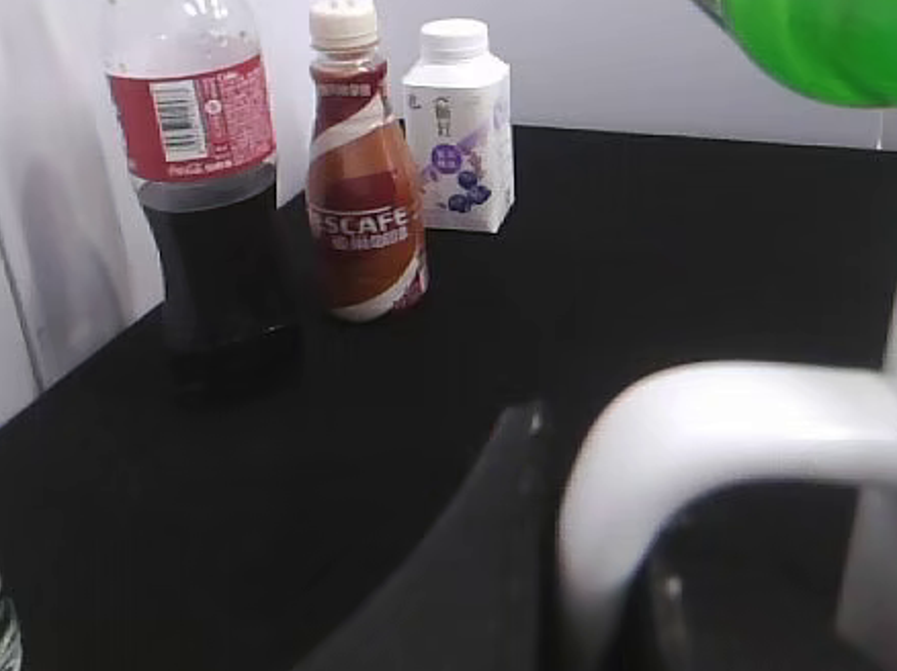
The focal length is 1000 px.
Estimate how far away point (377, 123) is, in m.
0.519
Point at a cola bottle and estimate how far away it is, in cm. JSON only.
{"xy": [193, 129], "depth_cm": 42.5}
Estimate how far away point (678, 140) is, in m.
0.787
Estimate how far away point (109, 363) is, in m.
0.508
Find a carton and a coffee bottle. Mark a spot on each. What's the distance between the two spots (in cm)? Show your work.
Carton: pixel (457, 125), depth ≈ 62.6 cm
Coffee bottle: pixel (365, 172), depth ≈ 51.7 cm
Difference in the image plane ≈ 5.0 cm
Depth difference = 62.6 - 51.7 = 10.9 cm
Total distance = √(difference in the image plane² + depth difference²) = √(5.0² + 10.9²) = 12.0 cm
